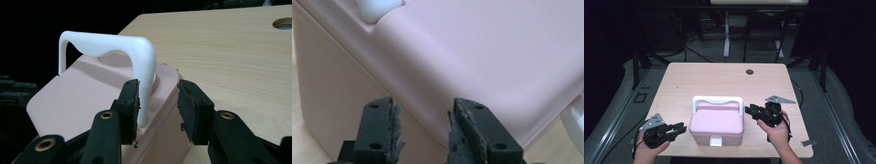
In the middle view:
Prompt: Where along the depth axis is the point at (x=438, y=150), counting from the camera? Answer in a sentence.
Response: The distance between the camera and the point at (x=438, y=150) comes out to 13.2 centimetres.

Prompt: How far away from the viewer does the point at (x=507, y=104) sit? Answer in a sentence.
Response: The z-distance from the camera to the point at (x=507, y=104) is 12.4 centimetres.

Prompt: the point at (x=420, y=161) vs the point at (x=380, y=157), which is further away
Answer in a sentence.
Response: As for the point at (x=420, y=161) and the point at (x=380, y=157), the farther away is the point at (x=420, y=161).

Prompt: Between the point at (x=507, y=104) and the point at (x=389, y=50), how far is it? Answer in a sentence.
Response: The point at (x=389, y=50) and the point at (x=507, y=104) are 5.2 centimetres apart.

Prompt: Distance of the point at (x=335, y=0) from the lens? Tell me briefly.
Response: The camera depth at the point at (x=335, y=0) is 14.5 centimetres.

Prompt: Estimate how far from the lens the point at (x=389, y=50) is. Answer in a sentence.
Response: Looking through the camera, the point at (x=389, y=50) is about 13.5 centimetres away.

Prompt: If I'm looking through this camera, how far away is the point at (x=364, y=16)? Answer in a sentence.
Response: In camera coordinates, the point at (x=364, y=16) has a depth of 13.7 centimetres.

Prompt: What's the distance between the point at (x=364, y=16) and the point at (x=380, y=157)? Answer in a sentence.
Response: The real-world distance between the point at (x=364, y=16) and the point at (x=380, y=157) is approximately 7.9 centimetres.

